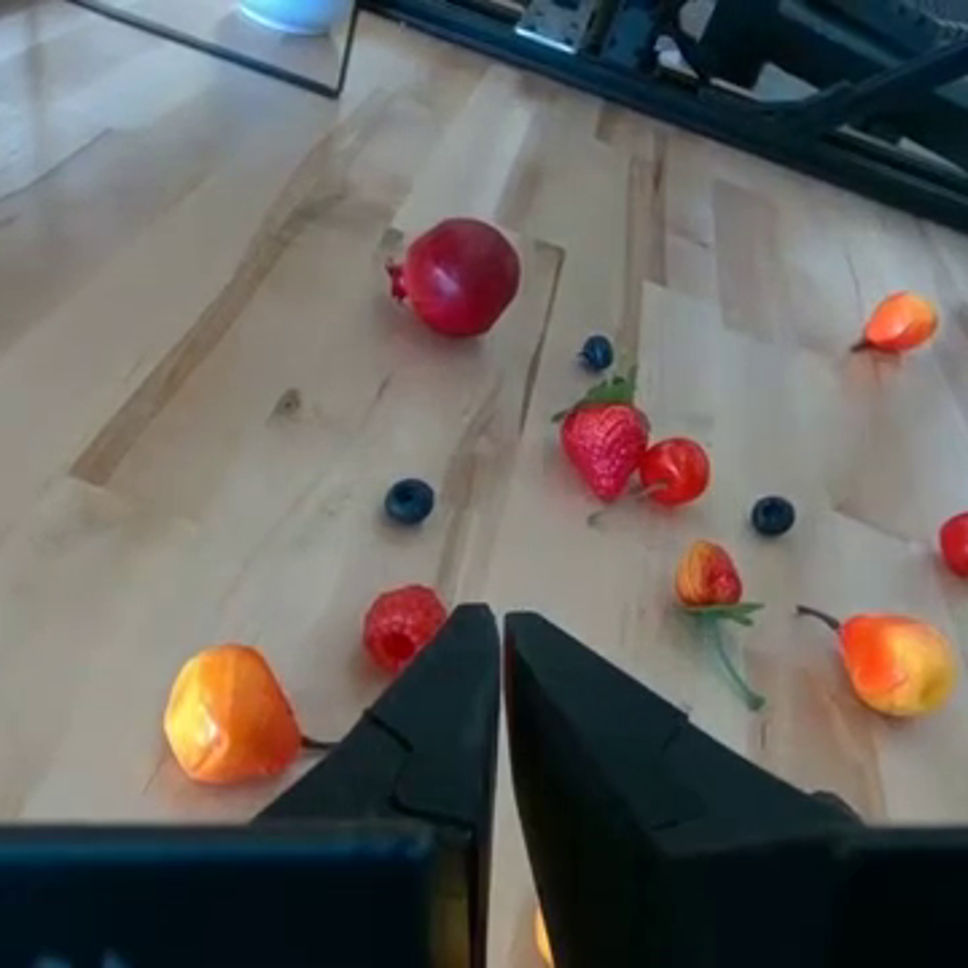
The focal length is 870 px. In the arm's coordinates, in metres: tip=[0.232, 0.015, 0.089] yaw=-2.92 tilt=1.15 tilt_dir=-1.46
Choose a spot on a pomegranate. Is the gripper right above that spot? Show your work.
Pomegranate: pixel (458, 270)
Spot straight below the gripper: (330, 956)
Error right in the picture ≈ 0.027 m
Error up in the picture ≈ 0.250 m
Picture right, in the arm's axes = (cos(yaw), sin(yaw)) = (cos(-2.92), sin(-2.92)) = (-0.976, -0.220)
Picture up, in the arm's axes = (-sin(yaw), cos(yaw)) = (0.220, -0.976)
Move = error right · picture right + error up · picture up = 0.027 · (-0.976, -0.220) + 0.250 · (0.220, -0.976) = (0.029, -0.250) m
New position = tip + move = (0.232, 0.015) + (0.029, -0.250) = (0.261, -0.235) m
Length of the move = √(0.029² + (-0.250)²) = 0.252 m
Lined up (within 0.02 m)? 0.252 ≥ 0.02, so no
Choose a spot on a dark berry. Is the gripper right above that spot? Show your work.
Dark berry: pixel (410, 493)
Spot straight below the gripper: (330, 956)
Error right in the picture ≈ 0.015 m
Error up in the picture ≈ 0.142 m
Picture right, in the arm's axes = (cos(yaw), sin(yaw)) = (cos(-2.92), sin(-2.92)) = (-0.976, -0.220)
Picture up, in the arm's axes = (-sin(yaw), cos(yaw)) = (0.220, -0.976)
Move = error right · picture right + error up · picture up = 0.015 · (-0.976, -0.220) + 0.142 · (0.220, -0.976) = (0.017, -0.142) m
New position = tip + move = (0.232, 0.015) + (0.017, -0.142) = (0.249, -0.127) m
Length of the move = √(0.017² + (-0.142)²) = 0.143 m
Lined up (within 0.02 m)? 0.143 ≥ 0.02, so no
